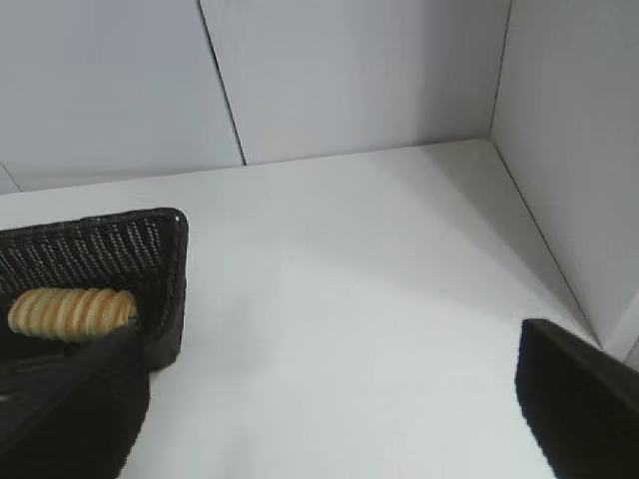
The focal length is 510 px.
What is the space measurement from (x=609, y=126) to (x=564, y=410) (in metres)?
0.439

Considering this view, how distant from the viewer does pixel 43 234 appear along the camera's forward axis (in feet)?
1.835

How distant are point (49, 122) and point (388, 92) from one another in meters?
0.475

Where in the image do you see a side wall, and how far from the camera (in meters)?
(579, 150), 0.525 meters

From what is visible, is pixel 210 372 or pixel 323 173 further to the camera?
pixel 323 173

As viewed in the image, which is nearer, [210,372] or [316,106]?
[210,372]

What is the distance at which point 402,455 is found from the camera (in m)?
0.445

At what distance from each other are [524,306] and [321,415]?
25.2cm

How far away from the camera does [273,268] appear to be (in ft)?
2.052

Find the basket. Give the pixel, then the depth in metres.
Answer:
[161,249], 0.586 metres

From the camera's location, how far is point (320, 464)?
0.444m

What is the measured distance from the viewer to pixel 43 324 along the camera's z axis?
1.714ft

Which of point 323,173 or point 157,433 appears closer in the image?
point 157,433

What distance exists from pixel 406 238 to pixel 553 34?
280mm

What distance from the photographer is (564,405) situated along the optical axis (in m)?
0.101

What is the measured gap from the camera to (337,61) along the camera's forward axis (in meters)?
0.697

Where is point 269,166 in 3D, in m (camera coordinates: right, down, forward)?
(-0.084, -0.097, 0.796)

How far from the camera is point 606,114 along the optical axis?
1.538 feet

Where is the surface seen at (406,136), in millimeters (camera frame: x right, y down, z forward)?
(131, -144, 800)
